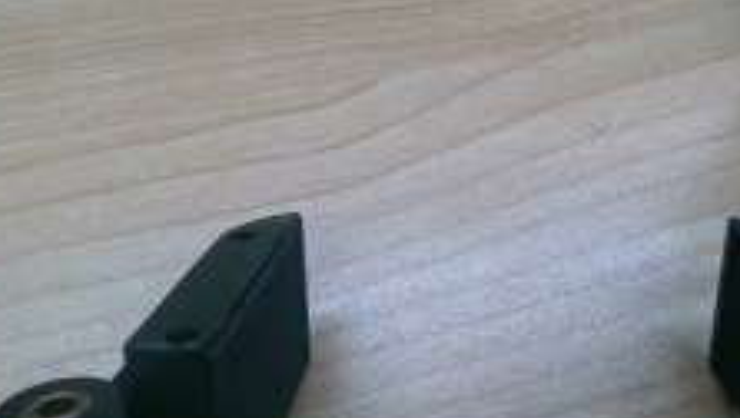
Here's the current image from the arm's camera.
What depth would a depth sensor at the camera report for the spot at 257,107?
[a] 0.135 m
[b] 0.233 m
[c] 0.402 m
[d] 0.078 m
a
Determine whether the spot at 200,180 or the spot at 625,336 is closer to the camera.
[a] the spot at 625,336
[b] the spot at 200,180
a
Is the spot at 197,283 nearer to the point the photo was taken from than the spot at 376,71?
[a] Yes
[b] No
a
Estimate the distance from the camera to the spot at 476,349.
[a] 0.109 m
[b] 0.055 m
a
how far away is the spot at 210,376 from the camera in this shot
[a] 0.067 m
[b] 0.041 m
a
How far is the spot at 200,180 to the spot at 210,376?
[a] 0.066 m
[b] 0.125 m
a
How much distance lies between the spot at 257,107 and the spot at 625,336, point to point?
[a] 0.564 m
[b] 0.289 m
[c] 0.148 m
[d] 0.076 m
d
